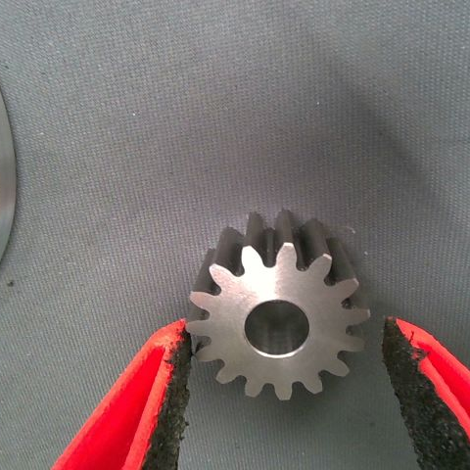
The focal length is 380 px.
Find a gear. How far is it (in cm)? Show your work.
Location: (276, 313)
Opposite edges: (247, 394), (317, 220)
Size in pixels = √((317 - 247)² + (394 - 220)²) = 188 px
Physical size ≈ 4.7 cm
Depth = focal length × physical size / size in pixels = 380 × 4.7 / 188 = 9.5 cm
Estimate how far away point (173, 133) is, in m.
0.093
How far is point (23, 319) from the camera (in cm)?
11.5
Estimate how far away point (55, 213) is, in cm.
10.2
